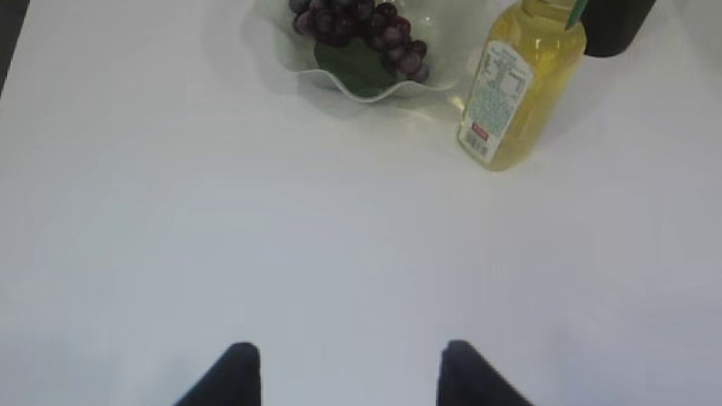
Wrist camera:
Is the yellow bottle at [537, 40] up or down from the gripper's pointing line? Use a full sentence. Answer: To aim directly at the yellow bottle at [537, 40], the end effector must shift, in its own frame, up.
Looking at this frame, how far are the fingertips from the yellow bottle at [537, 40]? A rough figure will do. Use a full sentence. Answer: The distance separating the yellow bottle at [537, 40] from the fingertips is 35cm.
